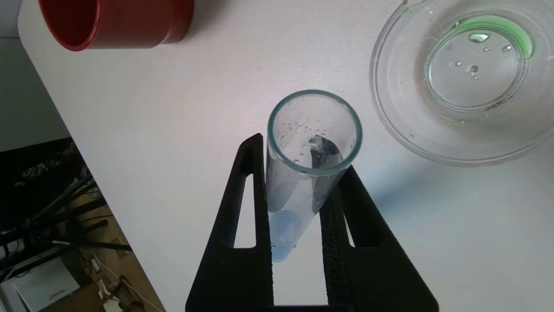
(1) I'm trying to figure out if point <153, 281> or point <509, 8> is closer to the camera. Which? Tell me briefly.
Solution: Point <509, 8> is the nearer one.
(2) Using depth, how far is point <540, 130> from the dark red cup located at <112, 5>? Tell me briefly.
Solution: Approximately 10.3 inches.
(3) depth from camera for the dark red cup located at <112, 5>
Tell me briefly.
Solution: Roughly 8.2 inches from the viewpoint.
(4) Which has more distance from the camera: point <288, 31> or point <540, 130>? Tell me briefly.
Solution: My answer is point <288, 31>.
